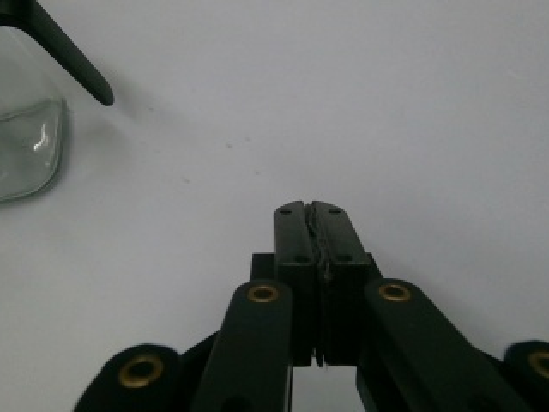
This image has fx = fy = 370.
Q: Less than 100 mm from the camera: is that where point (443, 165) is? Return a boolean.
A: False
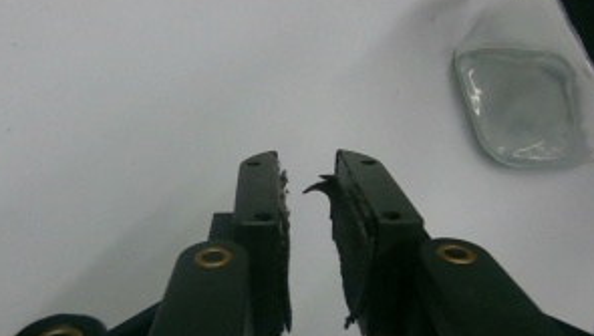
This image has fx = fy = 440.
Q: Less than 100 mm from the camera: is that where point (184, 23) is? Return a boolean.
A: False
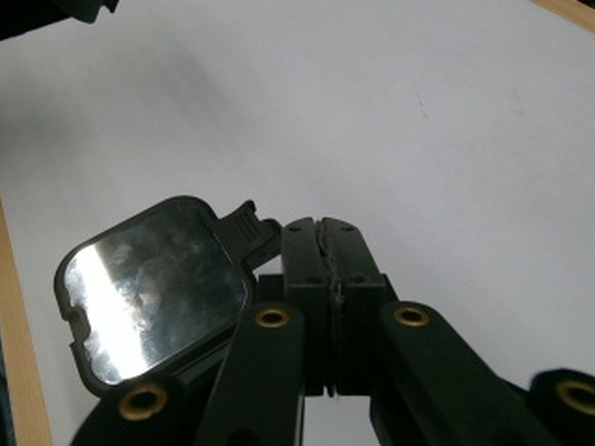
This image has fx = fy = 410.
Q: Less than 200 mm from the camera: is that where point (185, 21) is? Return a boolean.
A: False
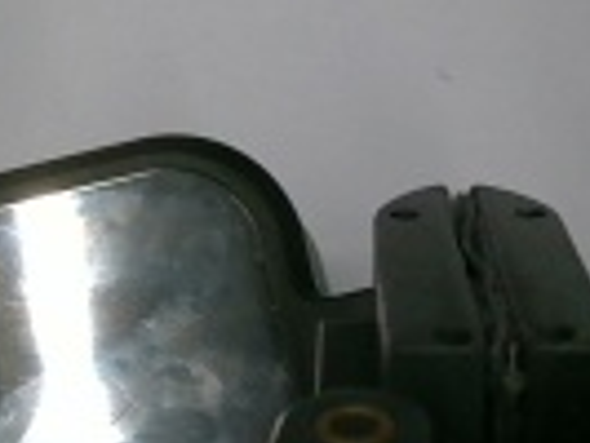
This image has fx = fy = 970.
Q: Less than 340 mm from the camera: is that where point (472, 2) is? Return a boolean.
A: True
